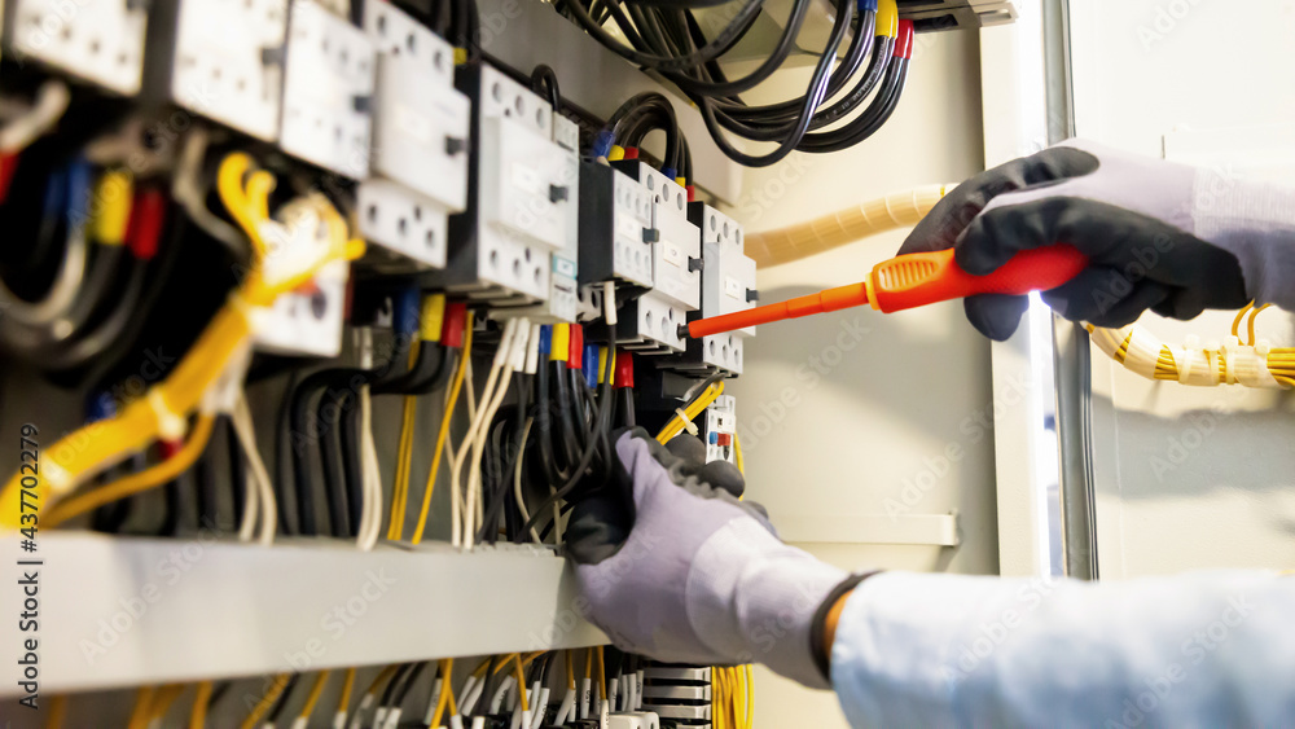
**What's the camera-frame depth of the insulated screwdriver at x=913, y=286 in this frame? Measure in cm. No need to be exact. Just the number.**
60

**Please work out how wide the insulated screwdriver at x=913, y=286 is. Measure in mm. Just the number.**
25

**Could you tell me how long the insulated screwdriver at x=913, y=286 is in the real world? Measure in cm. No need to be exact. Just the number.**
19

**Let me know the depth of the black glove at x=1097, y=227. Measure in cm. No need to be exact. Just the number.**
56

